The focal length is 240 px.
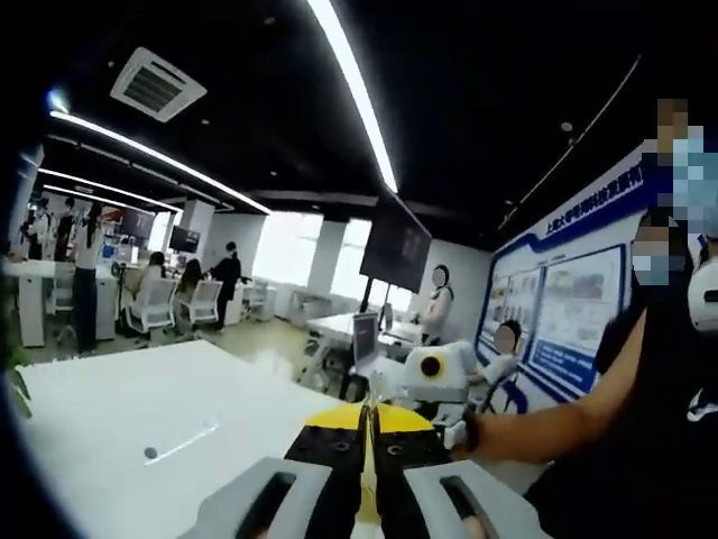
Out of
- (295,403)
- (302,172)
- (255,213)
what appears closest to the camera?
(295,403)

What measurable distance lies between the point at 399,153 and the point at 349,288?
3.050 m

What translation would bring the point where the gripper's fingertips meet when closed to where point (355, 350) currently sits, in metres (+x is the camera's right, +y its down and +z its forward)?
(-0.063, 0.198, 0.864)

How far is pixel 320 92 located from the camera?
155.2 centimetres

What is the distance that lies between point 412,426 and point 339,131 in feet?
9.314

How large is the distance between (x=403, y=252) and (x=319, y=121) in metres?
2.036

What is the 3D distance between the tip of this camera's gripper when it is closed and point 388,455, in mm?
60

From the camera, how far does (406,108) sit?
161.3 cm

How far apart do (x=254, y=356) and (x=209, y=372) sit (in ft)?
7.014

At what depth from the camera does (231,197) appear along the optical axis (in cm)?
466.8

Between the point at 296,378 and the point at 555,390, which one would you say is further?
the point at 296,378

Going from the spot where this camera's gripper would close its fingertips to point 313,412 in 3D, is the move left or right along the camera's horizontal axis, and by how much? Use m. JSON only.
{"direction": "left", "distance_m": 0.200}

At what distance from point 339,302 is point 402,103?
392.3 cm

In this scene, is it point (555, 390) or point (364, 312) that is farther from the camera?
point (555, 390)

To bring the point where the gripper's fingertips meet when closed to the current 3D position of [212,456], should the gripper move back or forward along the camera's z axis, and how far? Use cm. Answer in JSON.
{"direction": "forward", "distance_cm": 24.7}

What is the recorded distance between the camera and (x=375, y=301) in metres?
4.452

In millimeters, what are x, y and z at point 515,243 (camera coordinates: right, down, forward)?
(2177, -738, 3040)

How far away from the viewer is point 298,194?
4.237 metres

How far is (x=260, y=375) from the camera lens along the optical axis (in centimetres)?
90.7

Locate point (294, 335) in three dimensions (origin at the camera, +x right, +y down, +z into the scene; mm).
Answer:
(-1393, 785, 4150)

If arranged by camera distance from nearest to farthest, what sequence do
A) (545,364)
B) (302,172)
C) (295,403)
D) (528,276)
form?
1. (295,403)
2. (545,364)
3. (528,276)
4. (302,172)

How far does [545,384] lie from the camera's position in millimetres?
1479

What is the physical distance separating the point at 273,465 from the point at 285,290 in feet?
17.520

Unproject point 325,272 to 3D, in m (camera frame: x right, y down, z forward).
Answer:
(-0.964, -0.429, 5.058)

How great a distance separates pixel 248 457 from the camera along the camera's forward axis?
1.401ft

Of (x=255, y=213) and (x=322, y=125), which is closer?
(x=322, y=125)

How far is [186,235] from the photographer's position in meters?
2.648
